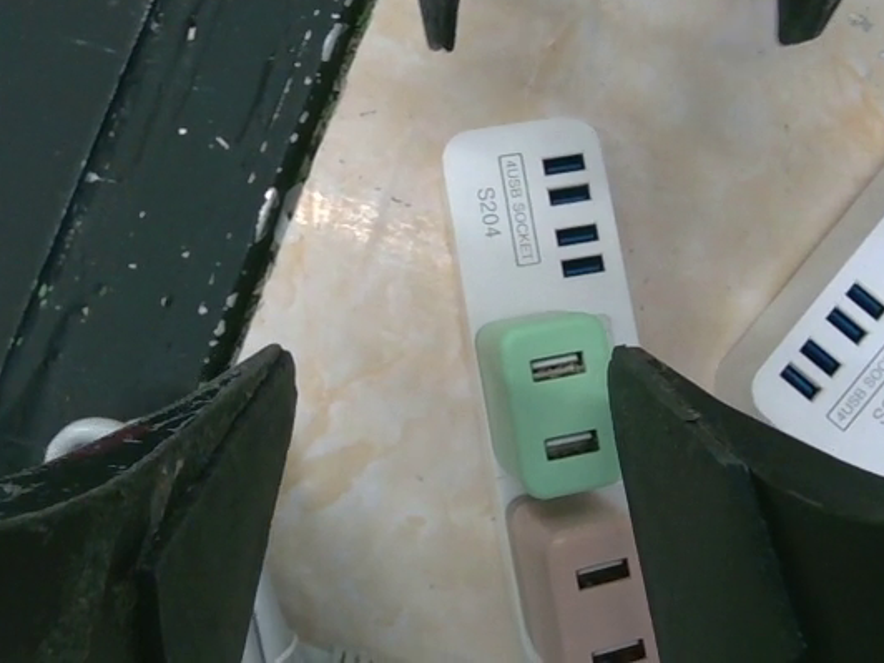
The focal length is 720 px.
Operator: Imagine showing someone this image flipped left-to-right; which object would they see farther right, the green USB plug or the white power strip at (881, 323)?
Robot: the green USB plug
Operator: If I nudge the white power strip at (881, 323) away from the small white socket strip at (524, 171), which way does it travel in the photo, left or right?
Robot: right
